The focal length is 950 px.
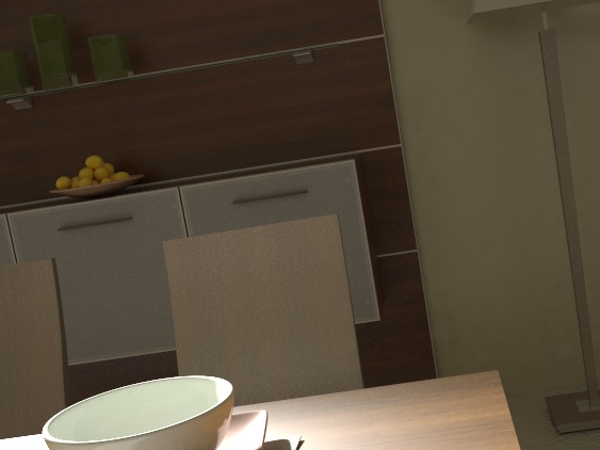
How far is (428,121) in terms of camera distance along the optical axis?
3539 millimetres

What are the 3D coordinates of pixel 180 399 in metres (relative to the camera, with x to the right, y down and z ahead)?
(-0.16, 0.23, 1.29)

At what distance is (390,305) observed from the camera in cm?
362

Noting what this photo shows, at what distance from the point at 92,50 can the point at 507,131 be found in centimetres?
153

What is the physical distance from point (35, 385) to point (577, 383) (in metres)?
2.35

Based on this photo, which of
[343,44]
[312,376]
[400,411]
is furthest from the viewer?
[343,44]

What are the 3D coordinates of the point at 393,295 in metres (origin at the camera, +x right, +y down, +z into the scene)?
(0.36, 0.27, 3.61)

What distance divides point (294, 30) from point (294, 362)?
6.37ft

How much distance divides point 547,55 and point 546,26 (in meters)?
0.10

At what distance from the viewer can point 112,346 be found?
3410 millimetres

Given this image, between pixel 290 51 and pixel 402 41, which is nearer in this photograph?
pixel 290 51

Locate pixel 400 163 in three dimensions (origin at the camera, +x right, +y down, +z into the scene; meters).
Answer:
(0.38, -0.23, 3.53)

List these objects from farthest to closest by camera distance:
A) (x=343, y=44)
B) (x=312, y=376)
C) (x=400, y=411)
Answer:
(x=343, y=44) → (x=312, y=376) → (x=400, y=411)

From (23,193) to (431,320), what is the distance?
1.64 meters

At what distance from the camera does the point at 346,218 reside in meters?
3.24

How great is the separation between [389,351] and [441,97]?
0.99 m

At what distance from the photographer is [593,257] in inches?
139

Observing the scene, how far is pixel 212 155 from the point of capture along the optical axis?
362cm

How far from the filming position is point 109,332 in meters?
3.40

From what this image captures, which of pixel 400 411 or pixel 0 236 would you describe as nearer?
pixel 400 411

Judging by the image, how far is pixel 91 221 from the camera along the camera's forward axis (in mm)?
3355

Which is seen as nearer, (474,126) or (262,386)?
(262,386)

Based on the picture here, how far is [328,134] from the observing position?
11.7 feet
